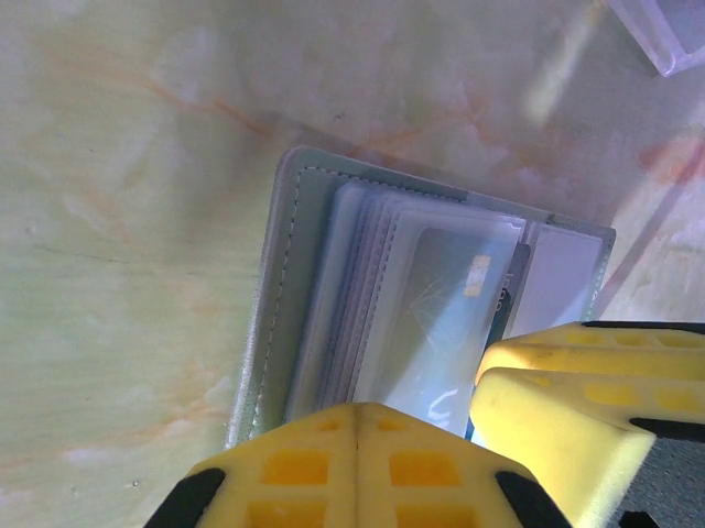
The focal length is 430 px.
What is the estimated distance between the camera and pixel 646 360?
0.110m

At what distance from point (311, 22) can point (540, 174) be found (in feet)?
0.307

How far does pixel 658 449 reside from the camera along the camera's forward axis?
3.04 inches

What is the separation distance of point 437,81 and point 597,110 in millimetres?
85

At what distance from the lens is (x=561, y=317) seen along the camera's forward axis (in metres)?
0.163

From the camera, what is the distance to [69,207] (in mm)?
62

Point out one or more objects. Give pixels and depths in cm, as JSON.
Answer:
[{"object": "open grey bifold card holder", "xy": [275, 286], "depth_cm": 8.4}]

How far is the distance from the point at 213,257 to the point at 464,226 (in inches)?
2.33

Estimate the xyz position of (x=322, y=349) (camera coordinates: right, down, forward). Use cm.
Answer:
(-0.6, 1.8, 9.1)

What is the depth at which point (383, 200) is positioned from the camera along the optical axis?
0.284 feet

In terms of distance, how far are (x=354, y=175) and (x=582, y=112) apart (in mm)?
101

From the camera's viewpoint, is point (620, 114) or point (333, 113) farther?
point (620, 114)

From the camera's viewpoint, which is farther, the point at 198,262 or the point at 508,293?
the point at 508,293

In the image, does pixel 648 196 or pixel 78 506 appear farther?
pixel 648 196

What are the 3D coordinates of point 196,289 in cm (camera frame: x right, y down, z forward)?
(-2.8, 0.5, 7.8)

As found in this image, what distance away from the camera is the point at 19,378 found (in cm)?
6.4

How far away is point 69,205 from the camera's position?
6.2 cm

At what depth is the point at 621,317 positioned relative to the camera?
23.1 cm
